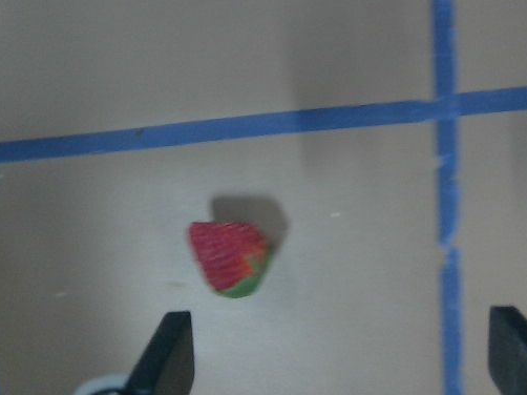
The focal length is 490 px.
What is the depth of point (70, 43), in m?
0.219
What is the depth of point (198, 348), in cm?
23.9
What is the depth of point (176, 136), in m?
0.222
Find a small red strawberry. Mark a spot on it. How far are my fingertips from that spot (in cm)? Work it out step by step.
Where the fingertips would meet: pixel (337, 320), depth ≈ 16.0 cm
Small red strawberry: pixel (230, 250), depth ≈ 21.3 cm
Ahead = object depth - fingertip depth = 21.3 - 16.0 = 5.3 cm
Right of the fingertips ≈ -4.3 cm
Down from the fingertips ≈ -1.2 cm
Distance = sqrt(ahead^2 + right^2 + down^2) = sqrt(5.3^2 + (-4.3)^2 + (-1.2)^2) = 6.9 cm
